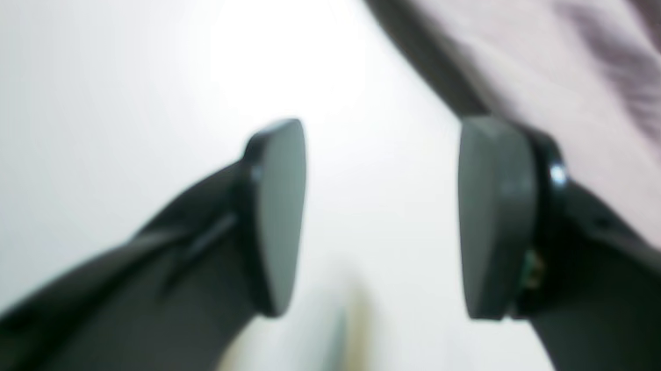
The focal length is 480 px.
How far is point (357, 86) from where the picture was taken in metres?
0.20

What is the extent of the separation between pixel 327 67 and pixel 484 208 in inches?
4.76

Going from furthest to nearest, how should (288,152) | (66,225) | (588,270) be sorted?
(66,225) → (288,152) → (588,270)

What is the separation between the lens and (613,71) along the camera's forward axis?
0.21 m

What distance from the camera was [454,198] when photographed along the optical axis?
0.661 feet

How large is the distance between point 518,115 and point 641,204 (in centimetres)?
7.9

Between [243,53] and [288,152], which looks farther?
[243,53]

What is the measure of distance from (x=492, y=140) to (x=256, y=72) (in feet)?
0.40

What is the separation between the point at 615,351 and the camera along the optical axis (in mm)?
68

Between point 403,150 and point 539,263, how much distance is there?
117 mm

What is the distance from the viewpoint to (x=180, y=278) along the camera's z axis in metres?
0.08

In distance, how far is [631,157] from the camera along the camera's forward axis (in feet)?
0.70

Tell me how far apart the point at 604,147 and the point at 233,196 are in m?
0.18

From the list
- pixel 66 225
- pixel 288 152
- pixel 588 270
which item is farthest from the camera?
pixel 66 225

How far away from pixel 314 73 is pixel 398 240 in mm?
77

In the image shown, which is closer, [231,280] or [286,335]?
[231,280]

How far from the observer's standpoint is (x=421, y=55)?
0.677ft

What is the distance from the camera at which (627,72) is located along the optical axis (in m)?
0.21

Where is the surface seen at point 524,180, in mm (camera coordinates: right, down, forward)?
(35, -1, 83)

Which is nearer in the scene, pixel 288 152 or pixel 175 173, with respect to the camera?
pixel 288 152

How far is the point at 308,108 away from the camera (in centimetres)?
19.4

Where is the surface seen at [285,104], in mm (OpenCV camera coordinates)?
(-17, -32, 192)

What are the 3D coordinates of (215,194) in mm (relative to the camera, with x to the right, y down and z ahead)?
(-20, 2, 90)
